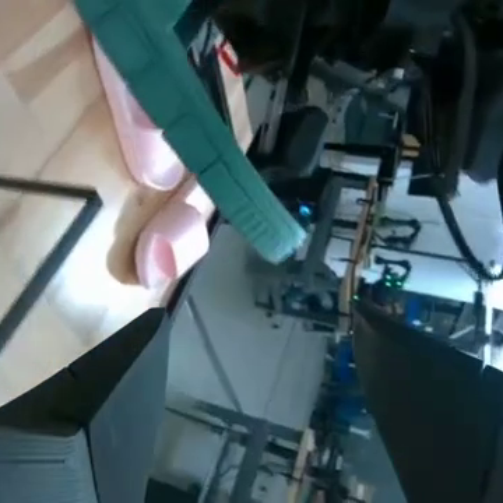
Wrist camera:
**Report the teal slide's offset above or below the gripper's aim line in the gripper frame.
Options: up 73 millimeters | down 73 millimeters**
up 73 millimeters

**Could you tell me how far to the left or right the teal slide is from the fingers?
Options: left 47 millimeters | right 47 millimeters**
left 47 millimeters

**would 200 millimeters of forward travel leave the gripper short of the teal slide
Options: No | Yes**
No

